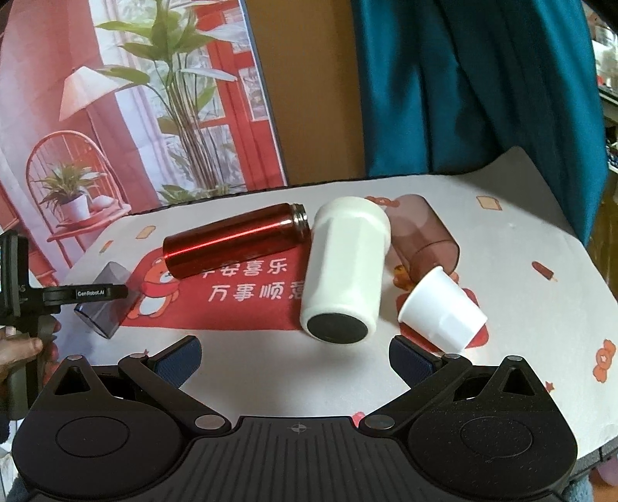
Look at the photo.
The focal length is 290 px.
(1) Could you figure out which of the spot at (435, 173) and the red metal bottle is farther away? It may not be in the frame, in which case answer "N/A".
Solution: spot at (435, 173)
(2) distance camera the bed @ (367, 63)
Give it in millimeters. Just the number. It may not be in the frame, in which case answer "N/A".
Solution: N/A
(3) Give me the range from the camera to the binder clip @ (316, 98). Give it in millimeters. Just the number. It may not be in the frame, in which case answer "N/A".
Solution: N/A
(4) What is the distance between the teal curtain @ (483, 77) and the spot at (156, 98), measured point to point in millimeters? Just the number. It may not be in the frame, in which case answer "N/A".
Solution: 724
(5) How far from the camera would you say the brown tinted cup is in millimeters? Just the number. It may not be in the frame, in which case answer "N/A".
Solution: 285
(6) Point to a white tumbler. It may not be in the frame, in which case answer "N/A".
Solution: (344, 270)
